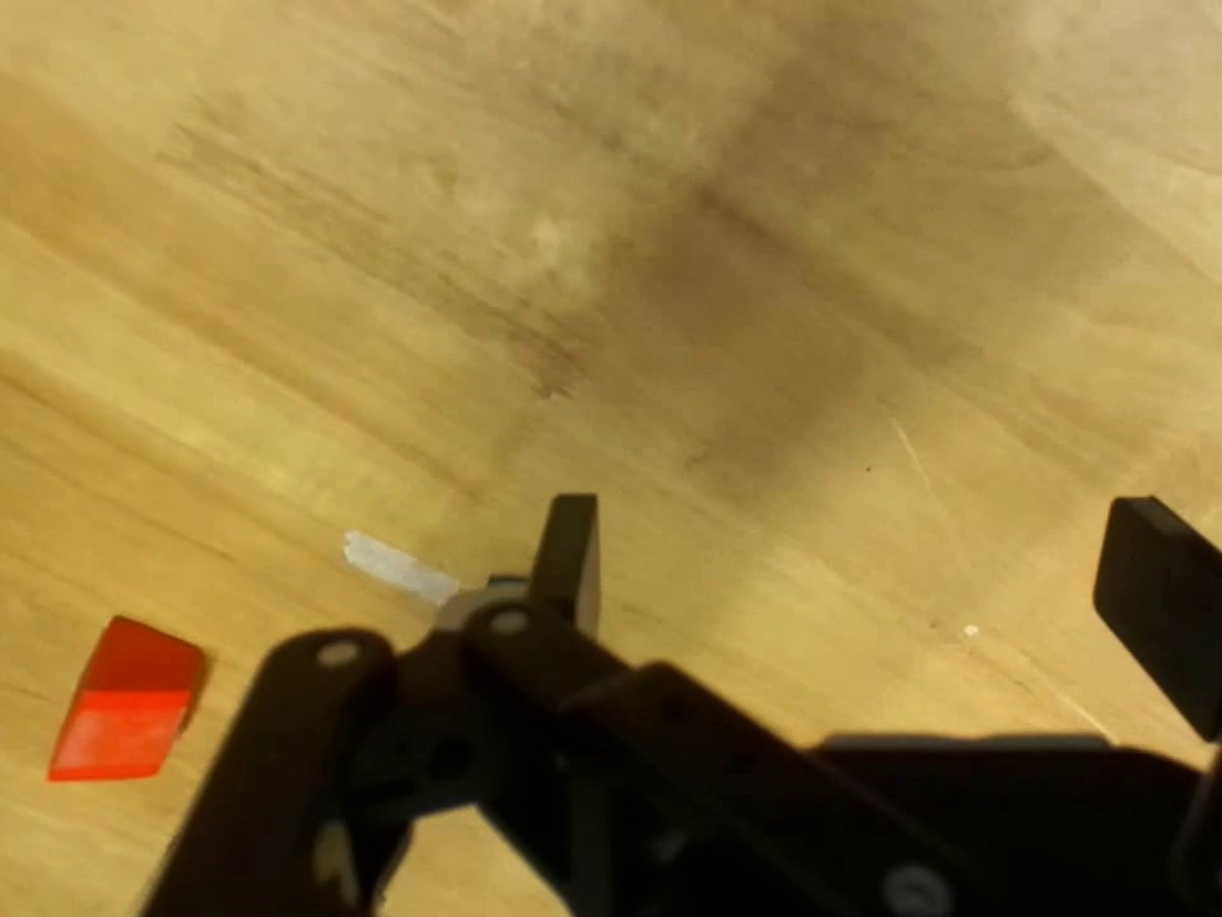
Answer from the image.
Q: If you ran np.flipud on the photo, which side would the orange block seen at (141, 676) appear on, right or left?
A: left
Q: To wedge a folded napkin into the gap between the white strip seen at (379, 558) and the orange block seen at (141, 676), which side of the orange block seen at (141, 676) should it go against, from the camera's view: right or left?
A: right
Q: Suppose the left side of the image were blacked out. Would the white strip seen at (379, 558) be hidden?
A: yes
